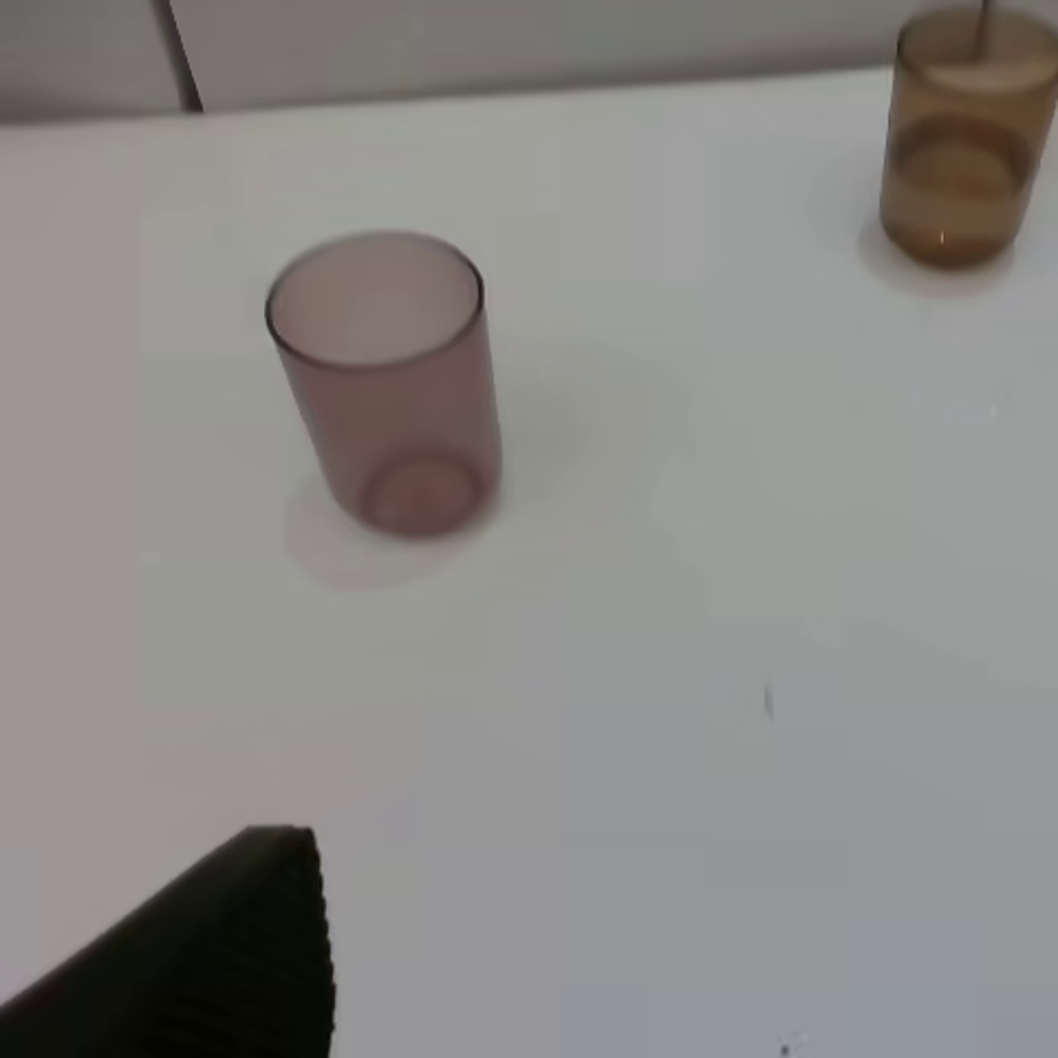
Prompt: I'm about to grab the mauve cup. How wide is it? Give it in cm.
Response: 6.3

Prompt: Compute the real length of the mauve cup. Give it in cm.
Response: 10.5

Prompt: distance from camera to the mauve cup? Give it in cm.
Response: 40.8

